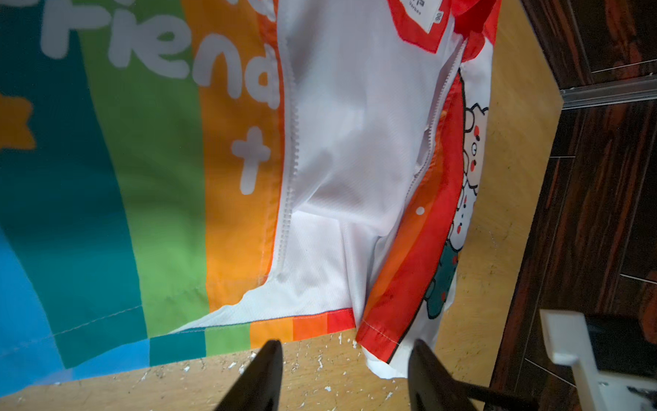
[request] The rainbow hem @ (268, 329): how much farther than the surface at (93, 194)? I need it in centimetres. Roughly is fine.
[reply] 10
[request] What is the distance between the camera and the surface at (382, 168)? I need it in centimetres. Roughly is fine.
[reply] 22
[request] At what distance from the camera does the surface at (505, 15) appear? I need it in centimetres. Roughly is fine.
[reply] 36
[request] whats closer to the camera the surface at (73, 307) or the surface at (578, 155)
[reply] surface at (73, 307)
